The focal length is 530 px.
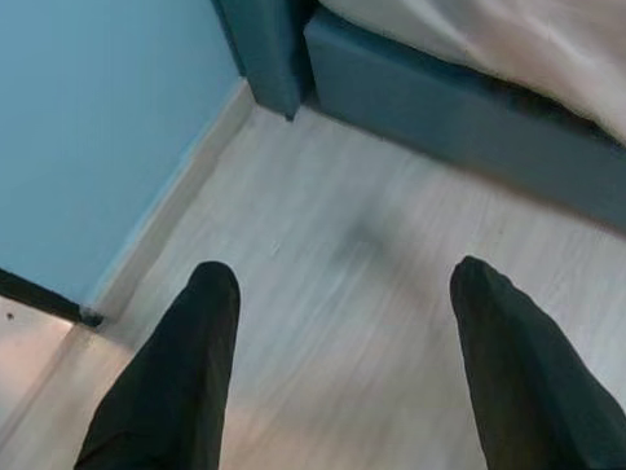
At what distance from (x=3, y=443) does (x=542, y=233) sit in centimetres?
80.1

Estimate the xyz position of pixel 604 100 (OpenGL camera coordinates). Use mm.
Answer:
(260, 120, -468)

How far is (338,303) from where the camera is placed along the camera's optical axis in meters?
0.74

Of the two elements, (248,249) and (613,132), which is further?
(248,249)

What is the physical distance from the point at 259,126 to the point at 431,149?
11.03 inches

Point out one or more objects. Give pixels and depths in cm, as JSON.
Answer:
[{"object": "pale wood floor", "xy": [402, 301], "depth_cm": 73.2}]

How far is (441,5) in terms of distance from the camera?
0.49m

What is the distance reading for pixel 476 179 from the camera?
0.79m

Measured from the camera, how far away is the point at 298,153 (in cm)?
83.8

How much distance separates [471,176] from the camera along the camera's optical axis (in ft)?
2.60

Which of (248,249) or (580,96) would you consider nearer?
(580,96)

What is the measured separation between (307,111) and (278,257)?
0.25 metres

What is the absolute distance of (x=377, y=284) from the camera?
0.74 meters

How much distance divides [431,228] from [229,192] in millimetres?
313

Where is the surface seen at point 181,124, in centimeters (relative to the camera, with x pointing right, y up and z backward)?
(-18.4, 15.4, -73.1)

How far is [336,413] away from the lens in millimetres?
686

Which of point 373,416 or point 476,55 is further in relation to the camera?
point 373,416

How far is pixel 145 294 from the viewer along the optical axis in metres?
0.77
